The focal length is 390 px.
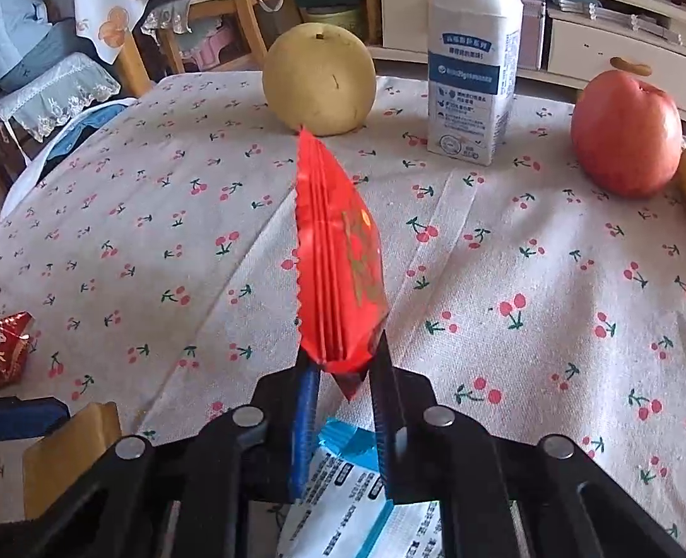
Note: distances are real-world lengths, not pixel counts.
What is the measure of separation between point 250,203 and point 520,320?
0.542 ft

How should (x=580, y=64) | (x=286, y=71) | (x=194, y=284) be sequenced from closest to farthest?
(x=194, y=284), (x=286, y=71), (x=580, y=64)

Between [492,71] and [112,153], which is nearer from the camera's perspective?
[492,71]

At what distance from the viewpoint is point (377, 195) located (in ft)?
0.712

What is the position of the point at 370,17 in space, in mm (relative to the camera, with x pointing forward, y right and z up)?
(1114, 93, 890)

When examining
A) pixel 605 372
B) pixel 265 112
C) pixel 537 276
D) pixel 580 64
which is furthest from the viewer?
pixel 580 64

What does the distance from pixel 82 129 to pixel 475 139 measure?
410 mm

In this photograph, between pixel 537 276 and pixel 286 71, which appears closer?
pixel 537 276

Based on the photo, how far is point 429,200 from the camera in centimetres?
20.9

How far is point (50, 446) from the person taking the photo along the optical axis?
11.7 centimetres

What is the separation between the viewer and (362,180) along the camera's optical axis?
0.743 feet

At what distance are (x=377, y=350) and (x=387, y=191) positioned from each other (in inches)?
5.18

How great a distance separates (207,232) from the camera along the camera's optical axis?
0.721 ft

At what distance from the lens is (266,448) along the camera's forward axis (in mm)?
76

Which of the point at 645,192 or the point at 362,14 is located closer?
the point at 645,192

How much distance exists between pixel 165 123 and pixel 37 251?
171mm

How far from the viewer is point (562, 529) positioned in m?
0.049

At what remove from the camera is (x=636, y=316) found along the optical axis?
145 mm

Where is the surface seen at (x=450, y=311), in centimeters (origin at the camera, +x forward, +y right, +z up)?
(16.4, 4.7, -1.5)

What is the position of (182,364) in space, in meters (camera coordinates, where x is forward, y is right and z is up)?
(0.168, -0.075, -0.041)

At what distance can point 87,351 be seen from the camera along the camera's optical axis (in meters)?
0.177

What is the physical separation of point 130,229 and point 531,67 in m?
1.195

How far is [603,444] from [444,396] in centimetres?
7.0
